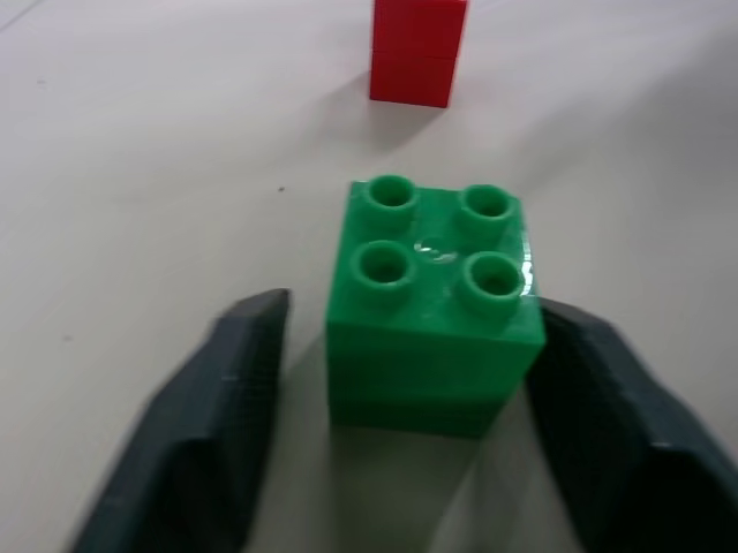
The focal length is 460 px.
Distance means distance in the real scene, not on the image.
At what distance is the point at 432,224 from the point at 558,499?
57mm

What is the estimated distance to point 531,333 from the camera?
70 millimetres

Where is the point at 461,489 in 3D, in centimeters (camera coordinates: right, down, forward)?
(1.8, 4.1, 8.8)

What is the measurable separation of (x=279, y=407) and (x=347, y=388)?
21 mm

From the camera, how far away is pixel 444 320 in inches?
2.78

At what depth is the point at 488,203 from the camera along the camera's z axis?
0.293ft

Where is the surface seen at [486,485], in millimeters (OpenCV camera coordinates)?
(23, 41, 88)

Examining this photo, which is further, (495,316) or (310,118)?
(310,118)

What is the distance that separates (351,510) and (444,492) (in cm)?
1.8

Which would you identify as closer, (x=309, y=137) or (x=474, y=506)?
(x=474, y=506)

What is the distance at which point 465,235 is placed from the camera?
0.274ft

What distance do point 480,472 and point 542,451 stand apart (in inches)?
0.51

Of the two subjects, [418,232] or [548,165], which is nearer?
[418,232]

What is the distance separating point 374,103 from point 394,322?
0.135 m

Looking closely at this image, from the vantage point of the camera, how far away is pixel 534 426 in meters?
0.092

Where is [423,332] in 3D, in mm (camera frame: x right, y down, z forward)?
(8, 8, 70)

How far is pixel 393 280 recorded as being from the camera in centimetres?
7.8

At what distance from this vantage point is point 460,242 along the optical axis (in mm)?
82

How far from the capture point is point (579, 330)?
0.079m

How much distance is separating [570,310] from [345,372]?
45 mm

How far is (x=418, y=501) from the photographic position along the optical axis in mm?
87
